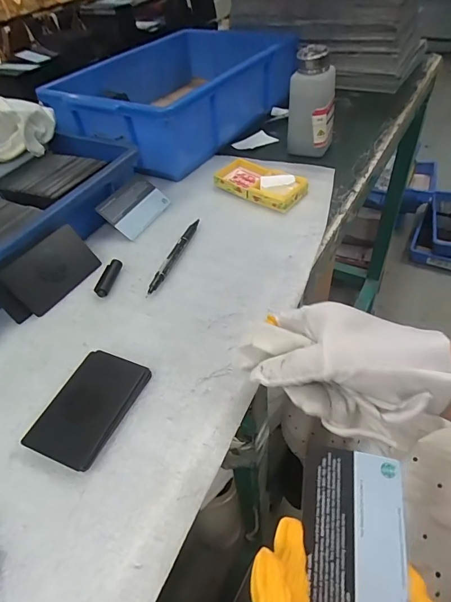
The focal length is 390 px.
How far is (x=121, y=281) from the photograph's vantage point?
39.3cm

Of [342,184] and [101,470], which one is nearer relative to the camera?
[101,470]

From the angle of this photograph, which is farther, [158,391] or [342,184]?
[342,184]

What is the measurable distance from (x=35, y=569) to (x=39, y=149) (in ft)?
1.424

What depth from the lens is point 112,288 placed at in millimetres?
384

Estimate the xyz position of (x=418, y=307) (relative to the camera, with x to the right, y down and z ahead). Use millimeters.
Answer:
(660, 22, 1333)

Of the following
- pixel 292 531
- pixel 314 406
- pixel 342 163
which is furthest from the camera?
pixel 342 163

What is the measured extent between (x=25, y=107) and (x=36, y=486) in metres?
0.411

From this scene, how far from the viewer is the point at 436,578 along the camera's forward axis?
356 mm

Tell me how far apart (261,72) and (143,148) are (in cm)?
22.2

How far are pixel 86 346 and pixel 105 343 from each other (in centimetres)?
1.7

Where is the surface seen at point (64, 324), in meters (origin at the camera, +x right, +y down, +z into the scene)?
(-0.149, 0.022, 0.362)

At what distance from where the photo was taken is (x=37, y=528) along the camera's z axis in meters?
0.247

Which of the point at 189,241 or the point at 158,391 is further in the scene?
the point at 189,241

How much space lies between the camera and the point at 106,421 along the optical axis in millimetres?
282

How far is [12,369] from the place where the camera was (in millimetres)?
331

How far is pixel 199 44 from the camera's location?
702 mm

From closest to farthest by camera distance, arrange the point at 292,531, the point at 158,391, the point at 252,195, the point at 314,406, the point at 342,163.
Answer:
the point at 292,531, the point at 314,406, the point at 158,391, the point at 252,195, the point at 342,163

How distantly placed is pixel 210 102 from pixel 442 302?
1136 mm

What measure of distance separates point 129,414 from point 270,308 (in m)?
0.152

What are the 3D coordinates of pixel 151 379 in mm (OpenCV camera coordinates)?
(-60, 63, 315)

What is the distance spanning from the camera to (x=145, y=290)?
381 millimetres

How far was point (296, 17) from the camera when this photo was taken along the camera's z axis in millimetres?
618
